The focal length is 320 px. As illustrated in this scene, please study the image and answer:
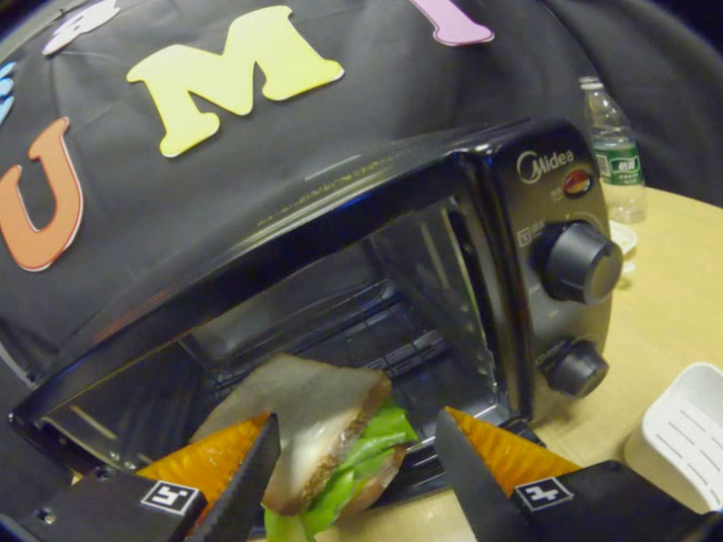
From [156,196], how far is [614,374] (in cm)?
63.7

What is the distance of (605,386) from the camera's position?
0.516ft

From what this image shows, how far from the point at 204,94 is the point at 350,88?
24.7 cm

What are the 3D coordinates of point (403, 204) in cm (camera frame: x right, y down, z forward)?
(1.1, -2.0, 8.2)

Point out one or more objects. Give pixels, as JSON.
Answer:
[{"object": "oven", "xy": [330, 198]}, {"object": "plastic bottle", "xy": [611, 149]}, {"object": "white slotted tray", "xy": [700, 435]}]

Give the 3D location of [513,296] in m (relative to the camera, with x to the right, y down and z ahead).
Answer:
(0.054, 0.009, 0.103)

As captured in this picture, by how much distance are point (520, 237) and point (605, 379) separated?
0.572 ft

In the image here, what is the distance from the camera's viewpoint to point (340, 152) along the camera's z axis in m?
0.48

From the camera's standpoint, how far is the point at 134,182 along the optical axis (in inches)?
16.63

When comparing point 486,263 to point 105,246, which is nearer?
point 486,263

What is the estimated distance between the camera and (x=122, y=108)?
1.214ft

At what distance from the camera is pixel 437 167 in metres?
0.08

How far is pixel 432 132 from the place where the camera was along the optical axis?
0.49 m

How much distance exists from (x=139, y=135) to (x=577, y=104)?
0.94 meters

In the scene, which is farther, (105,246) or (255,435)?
(105,246)

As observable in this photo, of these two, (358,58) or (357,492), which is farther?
(358,58)

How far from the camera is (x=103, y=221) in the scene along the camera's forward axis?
1.370 ft

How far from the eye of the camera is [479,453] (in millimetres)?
91
